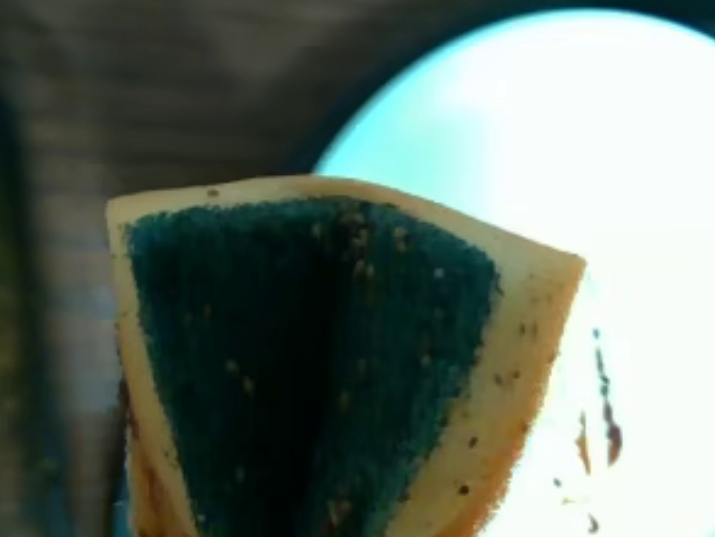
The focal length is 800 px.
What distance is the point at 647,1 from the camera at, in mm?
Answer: 247 mm
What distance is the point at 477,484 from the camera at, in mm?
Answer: 89 mm
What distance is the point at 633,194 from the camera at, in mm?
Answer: 244 mm
